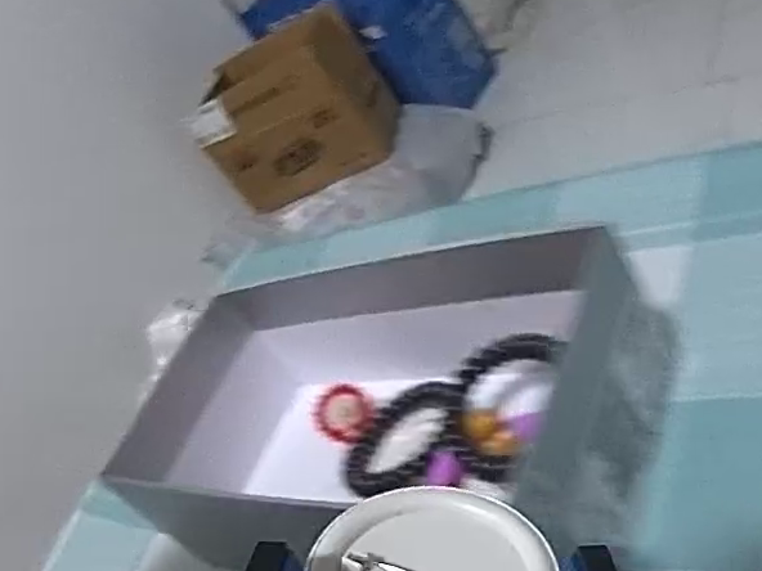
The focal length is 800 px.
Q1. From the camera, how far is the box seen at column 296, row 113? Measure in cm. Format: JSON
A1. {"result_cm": 114.3}

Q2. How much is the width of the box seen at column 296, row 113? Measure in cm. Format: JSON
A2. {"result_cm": 29.5}

